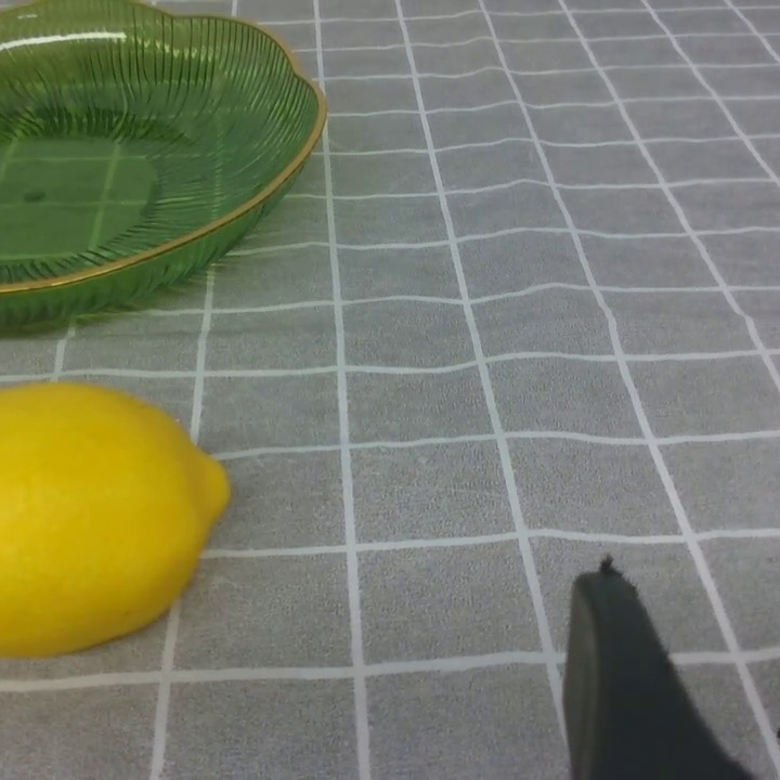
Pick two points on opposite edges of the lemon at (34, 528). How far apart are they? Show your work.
Real span: about 6.4 cm
Endpoints: (9, 389), (58, 654)
Span in the image = sqrt((58 - 9)^2 + (654 - 389)^2) = 269 px
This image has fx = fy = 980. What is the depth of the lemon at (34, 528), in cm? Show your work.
Depth = focal length * real span / span in the image = 980 * 6.4 / 269 = 23.3 cm
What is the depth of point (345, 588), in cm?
26.1
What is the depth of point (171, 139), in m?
0.447
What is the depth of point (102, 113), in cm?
46.3
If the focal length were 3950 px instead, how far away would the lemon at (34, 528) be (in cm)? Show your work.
Depth = focal length * real span / span in the image = 3950 * 6.4 / 269 = 94.0 cm
